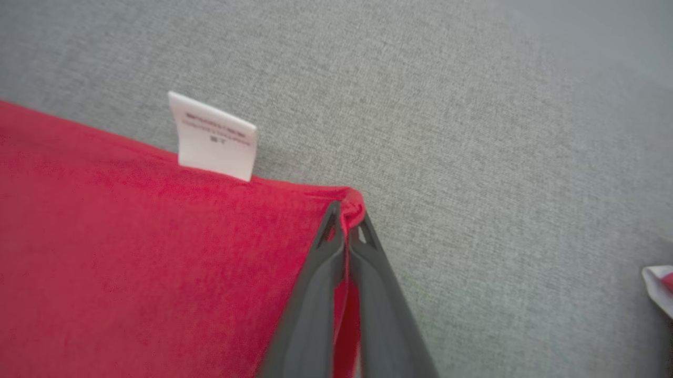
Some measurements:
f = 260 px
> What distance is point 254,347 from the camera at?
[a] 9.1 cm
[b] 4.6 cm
a
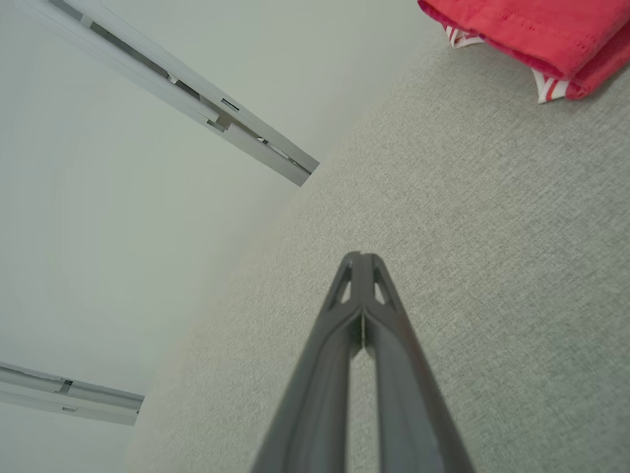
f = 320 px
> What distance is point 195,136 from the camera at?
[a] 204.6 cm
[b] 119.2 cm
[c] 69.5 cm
c
